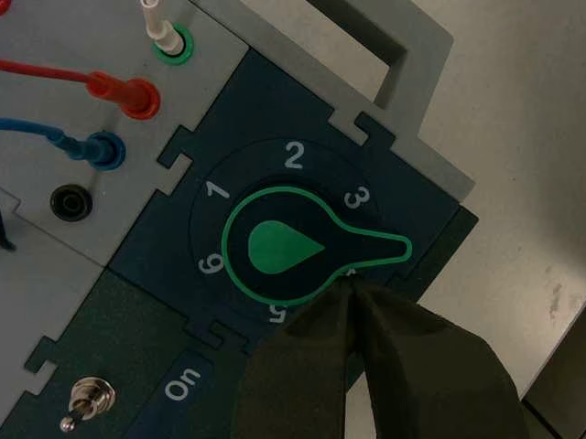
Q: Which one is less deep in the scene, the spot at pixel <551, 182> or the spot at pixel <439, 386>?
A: The spot at pixel <439, 386>.
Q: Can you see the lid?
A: No.
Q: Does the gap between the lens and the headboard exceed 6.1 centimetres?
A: Not found.
